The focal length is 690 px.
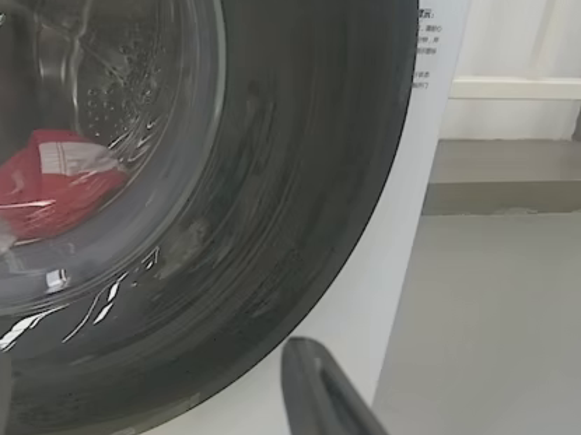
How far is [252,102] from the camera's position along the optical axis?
0.40 metres

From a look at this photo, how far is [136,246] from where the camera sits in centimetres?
43.7

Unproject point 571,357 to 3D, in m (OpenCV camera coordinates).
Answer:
(0.412, 0.211, 1.068)

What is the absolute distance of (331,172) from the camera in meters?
0.39

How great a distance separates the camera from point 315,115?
1.270 ft

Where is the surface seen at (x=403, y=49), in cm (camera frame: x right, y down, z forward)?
(5.4, -8.1, 35.7)

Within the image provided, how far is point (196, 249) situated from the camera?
0.42 metres

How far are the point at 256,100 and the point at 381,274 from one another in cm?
15.1

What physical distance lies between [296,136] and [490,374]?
27.92 inches

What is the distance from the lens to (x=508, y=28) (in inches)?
59.19

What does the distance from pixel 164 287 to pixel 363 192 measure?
135mm

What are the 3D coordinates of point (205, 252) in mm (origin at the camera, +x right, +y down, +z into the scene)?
(-53, 22, 422)

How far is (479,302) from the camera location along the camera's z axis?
1161 millimetres

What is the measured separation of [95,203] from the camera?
1.484 feet

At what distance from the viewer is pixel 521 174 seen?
4.874 feet
